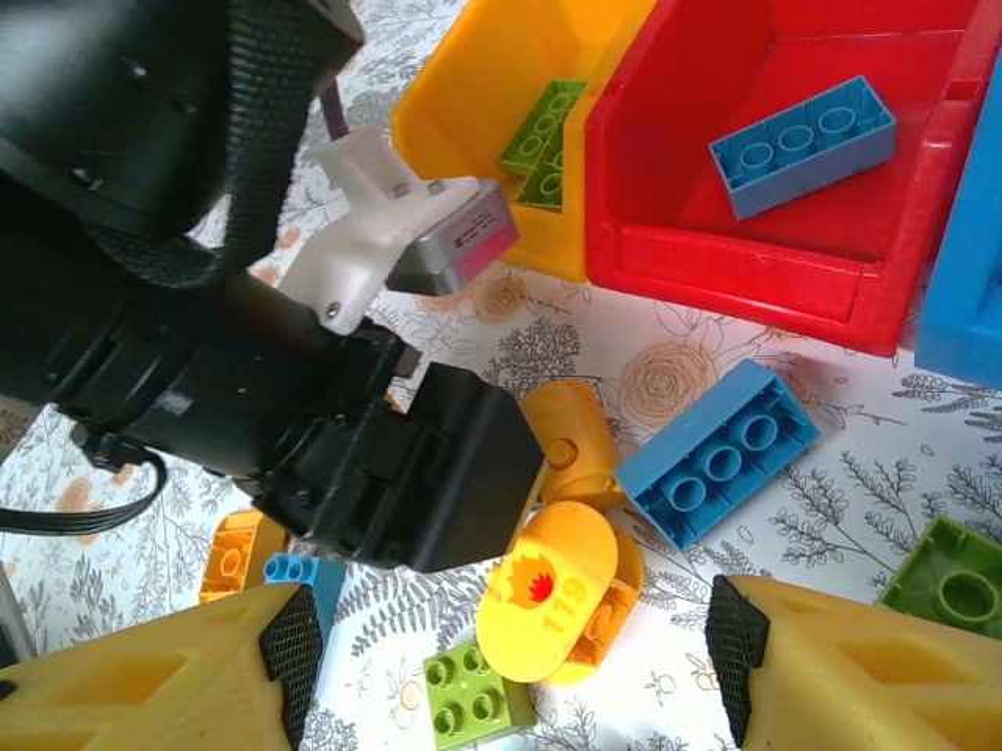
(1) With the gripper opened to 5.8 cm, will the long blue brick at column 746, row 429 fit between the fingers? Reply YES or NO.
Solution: YES
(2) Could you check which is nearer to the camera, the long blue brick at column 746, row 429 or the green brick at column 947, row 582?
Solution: the green brick
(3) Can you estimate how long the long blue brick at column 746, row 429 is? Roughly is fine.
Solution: approx. 6 cm
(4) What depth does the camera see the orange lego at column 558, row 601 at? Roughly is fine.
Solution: approx. 20 cm
